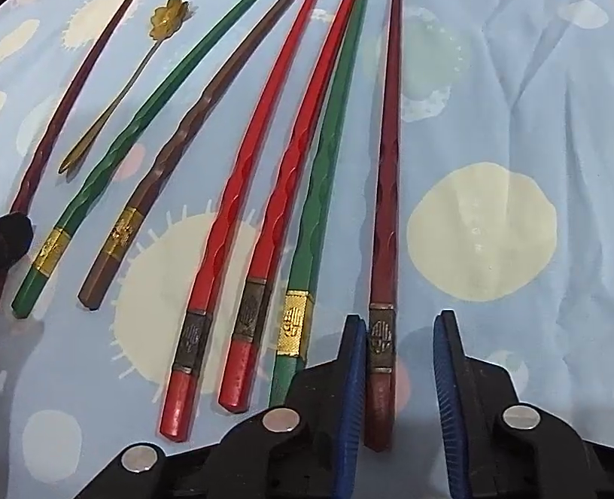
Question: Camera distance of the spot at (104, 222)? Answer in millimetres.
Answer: 175

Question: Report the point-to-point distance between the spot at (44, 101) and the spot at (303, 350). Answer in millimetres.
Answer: 220

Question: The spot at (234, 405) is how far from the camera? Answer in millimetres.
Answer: 126

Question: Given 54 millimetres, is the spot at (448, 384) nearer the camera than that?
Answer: nope

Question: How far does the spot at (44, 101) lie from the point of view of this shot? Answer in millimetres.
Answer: 236

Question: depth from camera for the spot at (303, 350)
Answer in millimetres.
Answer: 130

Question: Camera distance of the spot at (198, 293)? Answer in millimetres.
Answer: 144

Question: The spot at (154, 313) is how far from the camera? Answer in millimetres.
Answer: 149

